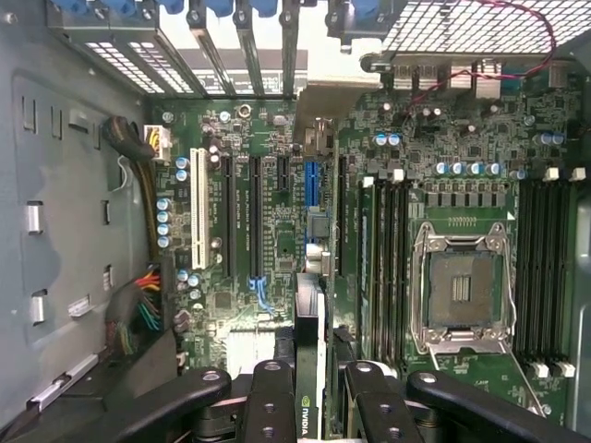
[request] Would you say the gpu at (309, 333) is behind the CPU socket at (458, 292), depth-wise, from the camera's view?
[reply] No.
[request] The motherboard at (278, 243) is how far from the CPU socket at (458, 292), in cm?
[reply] 14.3 centimetres.
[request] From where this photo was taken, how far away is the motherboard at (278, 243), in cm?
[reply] 27.4 centimetres.
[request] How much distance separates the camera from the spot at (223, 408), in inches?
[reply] 3.6 inches.
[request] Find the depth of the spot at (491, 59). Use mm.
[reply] 239 millimetres.
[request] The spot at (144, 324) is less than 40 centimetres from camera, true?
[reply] Yes.
